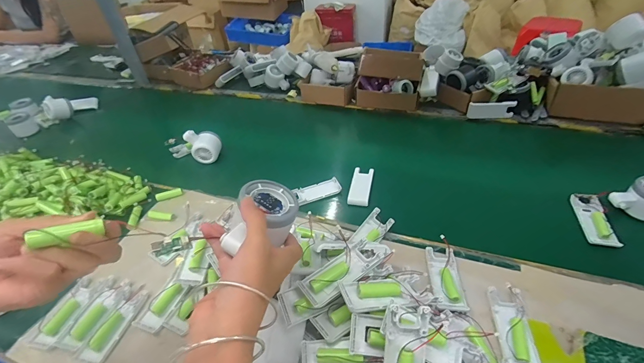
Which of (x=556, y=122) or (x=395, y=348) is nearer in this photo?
(x=395, y=348)

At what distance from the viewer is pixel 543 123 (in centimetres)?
75.6

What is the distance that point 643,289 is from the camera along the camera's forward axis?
42.2cm

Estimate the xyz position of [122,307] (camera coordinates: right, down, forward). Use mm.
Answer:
(-291, 182, 455)

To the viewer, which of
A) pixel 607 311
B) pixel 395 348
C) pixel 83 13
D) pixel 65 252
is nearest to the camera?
pixel 65 252

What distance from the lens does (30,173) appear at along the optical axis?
59.5 cm

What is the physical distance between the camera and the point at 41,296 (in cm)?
24.6

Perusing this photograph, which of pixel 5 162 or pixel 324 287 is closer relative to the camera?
pixel 324 287

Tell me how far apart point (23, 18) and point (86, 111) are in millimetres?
1493

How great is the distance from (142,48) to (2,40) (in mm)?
1370

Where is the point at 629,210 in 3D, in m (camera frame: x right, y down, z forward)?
(0.512, 0.048, 0.520)

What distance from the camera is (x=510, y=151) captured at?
79.0cm

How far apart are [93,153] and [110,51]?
2.390ft

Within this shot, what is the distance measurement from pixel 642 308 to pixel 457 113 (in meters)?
0.535

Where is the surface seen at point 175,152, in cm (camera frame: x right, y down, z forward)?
(-36.5, -7.3, 77.9)

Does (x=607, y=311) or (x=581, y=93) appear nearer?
(x=607, y=311)

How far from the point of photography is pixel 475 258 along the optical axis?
18.70 inches

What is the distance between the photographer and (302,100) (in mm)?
942

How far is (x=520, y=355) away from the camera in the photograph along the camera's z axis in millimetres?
363

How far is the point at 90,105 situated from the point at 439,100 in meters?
1.100

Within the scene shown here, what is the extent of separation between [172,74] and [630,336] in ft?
4.169

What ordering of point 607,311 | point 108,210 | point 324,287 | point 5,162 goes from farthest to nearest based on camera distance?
point 5,162
point 108,210
point 607,311
point 324,287

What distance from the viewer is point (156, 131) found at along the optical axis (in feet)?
3.786
